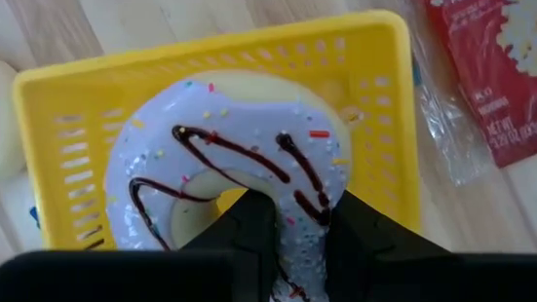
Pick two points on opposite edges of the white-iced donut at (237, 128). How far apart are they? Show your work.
Real span ≈ 6.2 cm
Edges: (110, 162), (337, 200)
Apparent span = sqrt((337 - 110)^2 + (200 - 162)^2) = 230 px
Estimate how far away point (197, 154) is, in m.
0.078
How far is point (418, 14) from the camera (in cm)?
13.9
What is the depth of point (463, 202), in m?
0.152
